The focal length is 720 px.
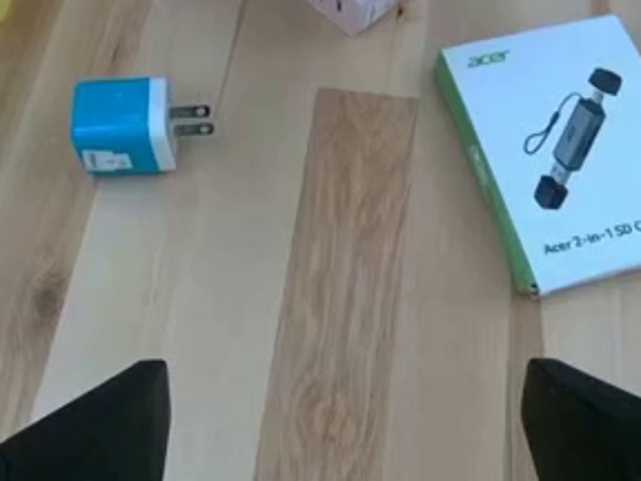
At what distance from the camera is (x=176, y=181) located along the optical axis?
315 millimetres

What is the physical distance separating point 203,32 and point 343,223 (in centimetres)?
12.2

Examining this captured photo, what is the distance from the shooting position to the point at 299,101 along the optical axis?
33.5 centimetres

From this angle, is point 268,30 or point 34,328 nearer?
point 34,328

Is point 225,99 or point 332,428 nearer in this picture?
point 332,428

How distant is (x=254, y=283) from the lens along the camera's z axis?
0.295 meters

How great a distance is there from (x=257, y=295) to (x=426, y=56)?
14.4 cm

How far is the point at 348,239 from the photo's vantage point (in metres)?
0.305

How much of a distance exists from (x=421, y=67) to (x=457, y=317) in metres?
0.124

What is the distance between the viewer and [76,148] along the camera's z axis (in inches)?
11.47

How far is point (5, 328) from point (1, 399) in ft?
0.096

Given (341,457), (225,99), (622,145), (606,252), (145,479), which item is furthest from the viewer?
(225,99)

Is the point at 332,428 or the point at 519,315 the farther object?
the point at 519,315

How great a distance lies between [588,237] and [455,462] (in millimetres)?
104

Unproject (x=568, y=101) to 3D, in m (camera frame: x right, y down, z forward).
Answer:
(0.107, -0.060, 0.319)

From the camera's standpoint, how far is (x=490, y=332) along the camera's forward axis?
0.950 ft

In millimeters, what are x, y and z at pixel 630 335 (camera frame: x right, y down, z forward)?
(123, 38, 291)

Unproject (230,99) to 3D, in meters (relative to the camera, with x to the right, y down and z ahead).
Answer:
(-0.042, -0.065, 0.334)

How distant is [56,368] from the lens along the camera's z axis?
0.278 meters

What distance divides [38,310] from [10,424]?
0.046 meters

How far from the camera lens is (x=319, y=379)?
0.279 metres

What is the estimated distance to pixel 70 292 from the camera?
0.292 m

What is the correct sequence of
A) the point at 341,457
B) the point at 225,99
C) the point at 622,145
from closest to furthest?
the point at 341,457, the point at 622,145, the point at 225,99
